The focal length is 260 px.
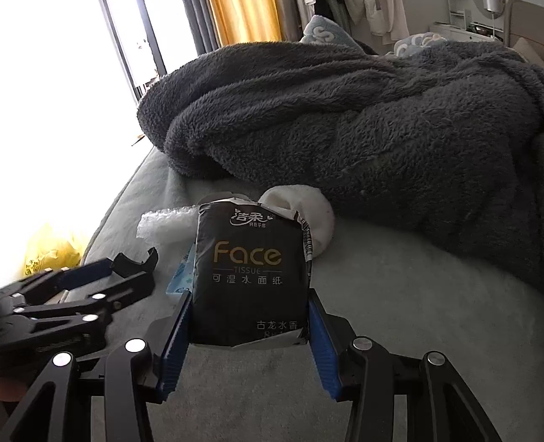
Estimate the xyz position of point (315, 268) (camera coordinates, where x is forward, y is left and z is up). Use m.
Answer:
(0.205, -0.035, -0.038)

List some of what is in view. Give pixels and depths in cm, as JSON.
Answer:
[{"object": "tissue pack", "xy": [251, 276], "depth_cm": 11.0}]

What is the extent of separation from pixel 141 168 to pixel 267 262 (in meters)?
0.408

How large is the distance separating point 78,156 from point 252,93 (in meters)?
1.543

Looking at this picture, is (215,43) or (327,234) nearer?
(327,234)

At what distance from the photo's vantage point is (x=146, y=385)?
0.185ft

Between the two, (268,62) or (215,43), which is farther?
(215,43)

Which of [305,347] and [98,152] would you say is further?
[98,152]

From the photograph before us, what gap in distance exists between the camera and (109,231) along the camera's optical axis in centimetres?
28.0

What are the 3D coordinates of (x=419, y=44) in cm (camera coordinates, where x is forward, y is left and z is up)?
(57.9, -48.1, 55.5)

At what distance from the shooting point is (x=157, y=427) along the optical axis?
11.1cm

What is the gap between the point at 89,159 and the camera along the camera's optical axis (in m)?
1.334

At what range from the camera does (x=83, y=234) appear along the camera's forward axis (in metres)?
0.918

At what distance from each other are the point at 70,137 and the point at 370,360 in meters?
1.723

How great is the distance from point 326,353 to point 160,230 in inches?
7.19

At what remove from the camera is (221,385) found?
0.445 feet

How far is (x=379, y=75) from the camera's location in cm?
22.5

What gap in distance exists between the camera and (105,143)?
1.516 metres
